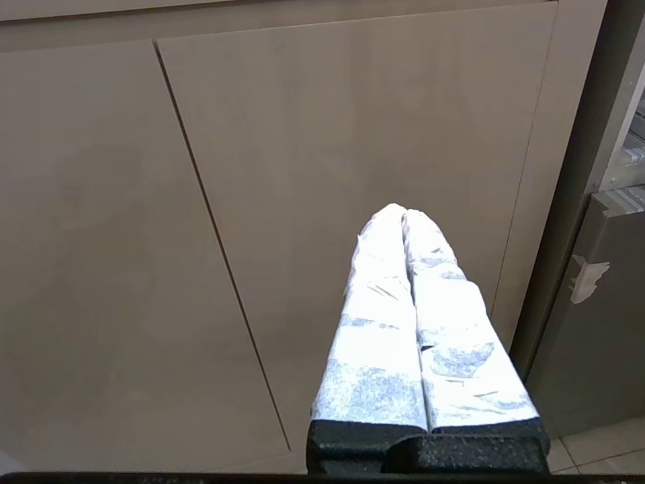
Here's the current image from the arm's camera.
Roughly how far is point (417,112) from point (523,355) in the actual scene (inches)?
24.1in
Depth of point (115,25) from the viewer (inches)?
17.7in
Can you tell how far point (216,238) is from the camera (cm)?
62.2cm
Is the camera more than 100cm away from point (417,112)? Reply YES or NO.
NO
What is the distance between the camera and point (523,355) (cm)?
88.9cm
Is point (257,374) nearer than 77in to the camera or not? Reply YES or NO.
YES
